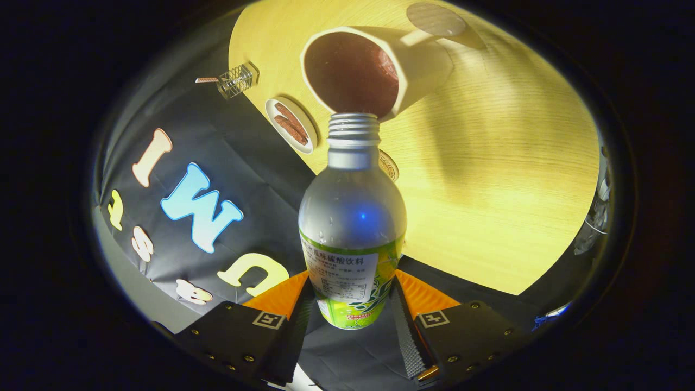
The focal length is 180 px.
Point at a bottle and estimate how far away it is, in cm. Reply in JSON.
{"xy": [353, 221], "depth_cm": 7.7}
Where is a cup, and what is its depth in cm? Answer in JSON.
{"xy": [372, 86], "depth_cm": 13.3}
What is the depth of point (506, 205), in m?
0.194
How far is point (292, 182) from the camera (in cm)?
69.7
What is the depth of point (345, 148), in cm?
8.0
